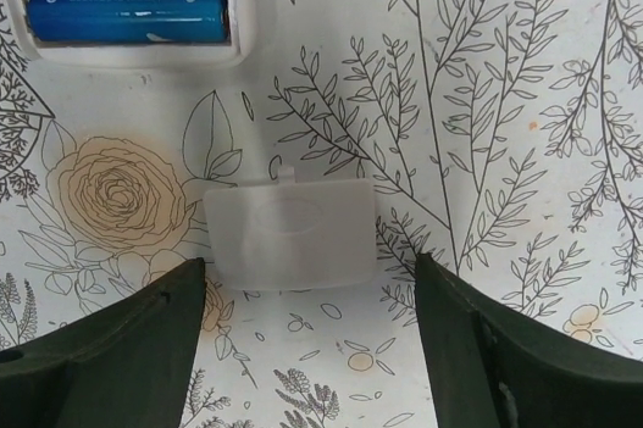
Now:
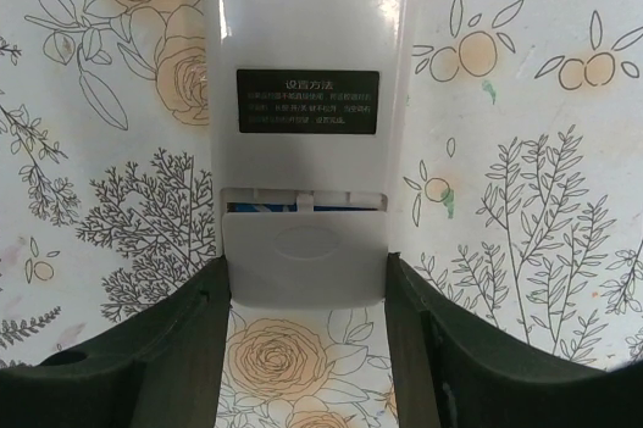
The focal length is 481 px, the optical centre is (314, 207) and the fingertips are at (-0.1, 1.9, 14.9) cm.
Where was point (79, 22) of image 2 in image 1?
out of view
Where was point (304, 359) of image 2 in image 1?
[156, 198]
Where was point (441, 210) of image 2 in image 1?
out of view
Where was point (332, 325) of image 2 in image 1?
[189, 152]
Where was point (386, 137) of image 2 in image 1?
out of view
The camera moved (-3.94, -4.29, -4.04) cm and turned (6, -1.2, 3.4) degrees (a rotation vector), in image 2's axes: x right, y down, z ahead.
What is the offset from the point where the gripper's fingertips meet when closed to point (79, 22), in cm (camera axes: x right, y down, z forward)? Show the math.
In image 1: out of view, so can't triangulate
Depth ≈ 13.7 cm
Right of the camera = (x − centre x) × depth / focal length = (79 − 314) × 13.7 / 481 = -6.7 cm
Down from the camera = (y − centre y) × depth / focal length = (22 − 207) × 13.7 / 481 = -5.3 cm
From the fingertips = (right, down, depth) − fingertips = (-6.7, -5.3, 13.7) − (-0.1, 1.9, 14.9) = (-6.6, -7.2, -1.2) cm
Between the fingers? no
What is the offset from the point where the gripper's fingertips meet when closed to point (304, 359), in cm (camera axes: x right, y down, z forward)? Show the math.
In image 1: (156, 198)
Lens distortion: small
With the camera's turn undone = (156, 198) rotated by (-6, 1.2, -3.4) degrees = (168, 257)
Parallax in x = 168 − 304 = -136 px
Pixels from centre = 168 − 314 = -146 px
Depth = (focal length × move right − pixels from centre × move ahead) / parallax = (481 × (-3.94) − (-146) × (-4.04)) / (-136) = (-1895.14 − 589.84) / (-136) = -2484.98 / (-136) = 18.3 cm
Right of the camera = (x − centre x) × depth / focal length = (304 − 314) × 18.3 / 481 = -0.4 cm
Down from the camera = (y − centre y) × depth / focal length = (359 − 207) × 18.3 / 481 = 5.8 cm
From the fingertips = (right, down, depth) − fingertips = (-0.4, 5.8, 18.3) − (-0.1, 1.9, 14.9) = (-0.3, 3.9, 3.4) cm
Between the fingers? no
